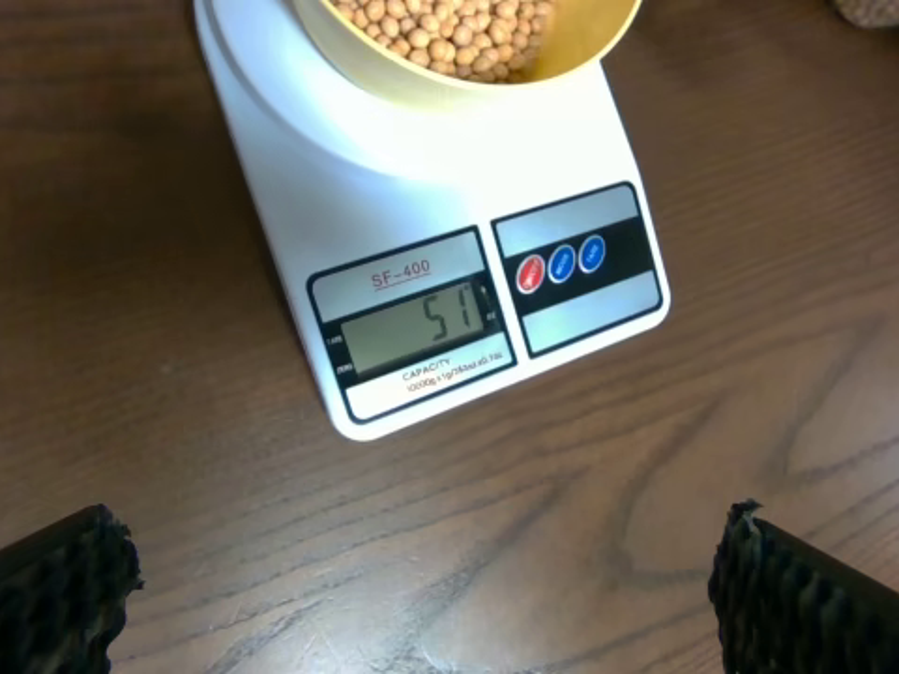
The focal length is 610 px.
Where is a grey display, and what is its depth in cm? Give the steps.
Location: (429, 321)
Opposite edges: (349, 349), (476, 304)
Apparent size = √((476 - 349)² + (349 - 304)²) = 135 px
Actual size ≈ 5.0 cm
Distance = focal length × actual size / apparent size = 610 × 5.0 / 135 = 22.6 cm
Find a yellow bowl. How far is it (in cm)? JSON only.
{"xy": [358, 55], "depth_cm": 16.8}
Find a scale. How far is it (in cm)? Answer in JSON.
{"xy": [457, 221], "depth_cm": 22.5}
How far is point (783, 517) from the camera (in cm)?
28.2
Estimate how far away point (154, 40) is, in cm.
22.2
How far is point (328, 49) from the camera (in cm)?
18.1
